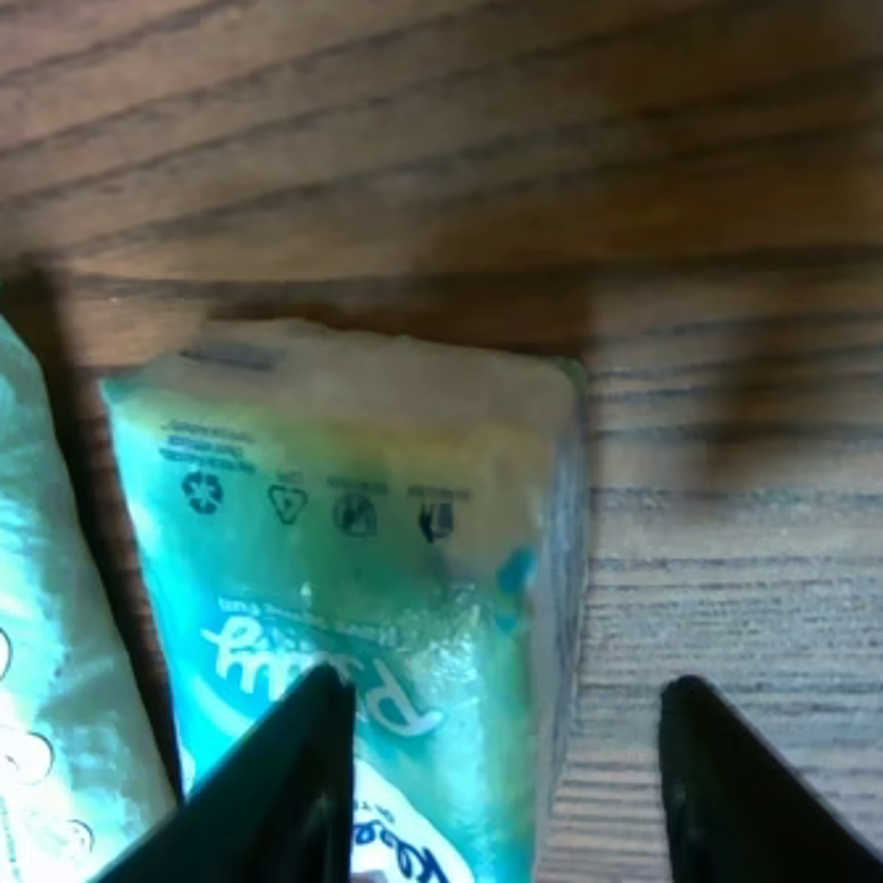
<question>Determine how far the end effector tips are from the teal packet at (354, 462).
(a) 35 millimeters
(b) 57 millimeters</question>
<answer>(a) 35 millimeters</answer>
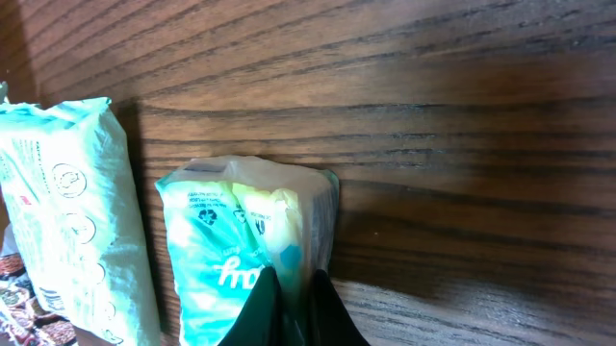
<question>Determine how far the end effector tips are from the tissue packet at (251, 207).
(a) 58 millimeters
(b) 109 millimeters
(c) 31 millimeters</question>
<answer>(c) 31 millimeters</answer>
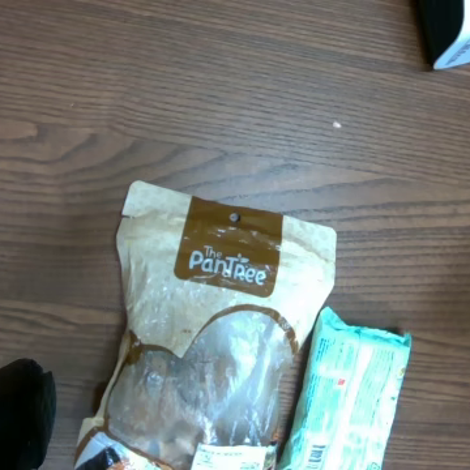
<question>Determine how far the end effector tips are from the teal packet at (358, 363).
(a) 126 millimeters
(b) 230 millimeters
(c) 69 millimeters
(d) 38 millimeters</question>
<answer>(b) 230 millimeters</answer>
